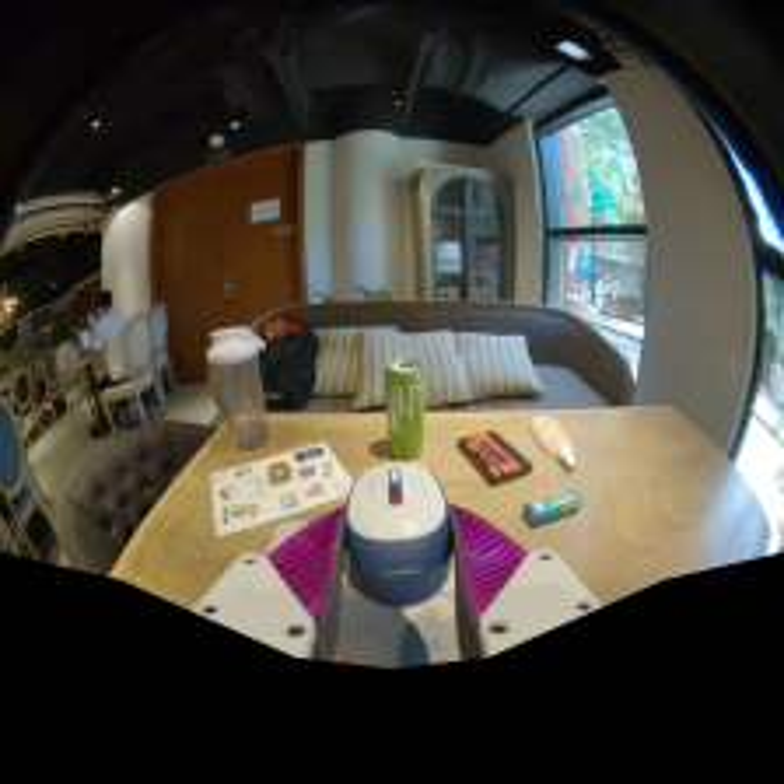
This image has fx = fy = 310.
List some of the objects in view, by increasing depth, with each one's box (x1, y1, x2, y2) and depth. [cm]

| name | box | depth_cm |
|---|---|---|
| teal battery | [522, 494, 581, 528] | 33.8 |
| green can | [385, 360, 424, 458] | 44.6 |
| white sticker sheet | [210, 441, 354, 536] | 44.6 |
| clear plastic shaker bottle | [206, 329, 270, 452] | 45.3 |
| black and red case | [458, 430, 532, 486] | 46.6 |
| striped pillow | [354, 329, 472, 410] | 121.8 |
| striped pillow | [455, 332, 546, 399] | 126.0 |
| gray sofa | [276, 301, 634, 413] | 129.4 |
| black backpack | [259, 315, 318, 410] | 134.5 |
| striped pillow | [312, 326, 399, 396] | 143.5 |
| white chair | [98, 312, 164, 434] | 183.7 |
| glass door cabinet | [413, 164, 514, 301] | 235.6 |
| white chair | [150, 304, 178, 388] | 236.3 |

